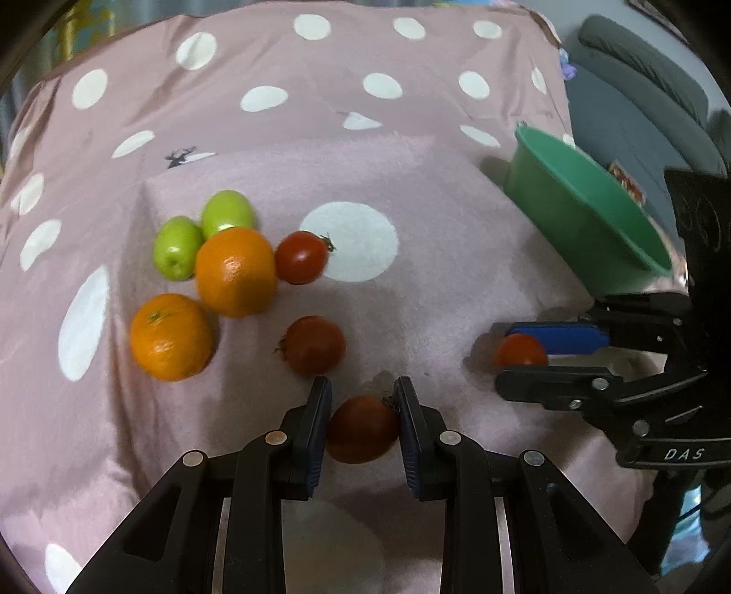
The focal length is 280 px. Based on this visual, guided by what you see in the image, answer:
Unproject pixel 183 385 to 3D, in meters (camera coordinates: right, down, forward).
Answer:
(-0.090, 0.037, 0.118)

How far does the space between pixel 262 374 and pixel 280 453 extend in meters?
0.06

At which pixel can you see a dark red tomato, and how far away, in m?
(361, 428), 0.097 m

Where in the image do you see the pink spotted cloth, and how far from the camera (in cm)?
(448, 256), 17.9 cm

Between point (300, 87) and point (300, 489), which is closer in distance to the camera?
point (300, 489)

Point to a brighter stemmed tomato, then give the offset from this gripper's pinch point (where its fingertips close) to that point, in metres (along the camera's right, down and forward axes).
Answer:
[302, 257], offset (-0.033, -0.064, 0.017)

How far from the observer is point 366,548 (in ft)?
0.29

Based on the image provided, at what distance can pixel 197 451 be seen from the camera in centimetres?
6.7

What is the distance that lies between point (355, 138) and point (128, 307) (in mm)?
218

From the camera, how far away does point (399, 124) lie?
1.008 feet

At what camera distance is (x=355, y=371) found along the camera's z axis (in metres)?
0.14

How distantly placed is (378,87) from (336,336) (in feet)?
1.47

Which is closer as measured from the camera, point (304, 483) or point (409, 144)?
point (304, 483)

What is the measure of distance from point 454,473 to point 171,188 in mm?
239

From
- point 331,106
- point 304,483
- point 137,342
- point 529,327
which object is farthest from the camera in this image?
point 331,106

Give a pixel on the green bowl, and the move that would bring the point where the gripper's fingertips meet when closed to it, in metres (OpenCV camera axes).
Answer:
(590, 229), offset (0.152, -0.090, 0.007)

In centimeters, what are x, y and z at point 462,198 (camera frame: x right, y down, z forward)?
(7.8, -9.0, 19.9)

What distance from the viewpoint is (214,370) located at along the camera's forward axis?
0.13 meters

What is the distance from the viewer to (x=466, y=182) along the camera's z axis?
20.5 cm

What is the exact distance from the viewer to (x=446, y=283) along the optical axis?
17.0 centimetres

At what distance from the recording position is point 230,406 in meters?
0.12
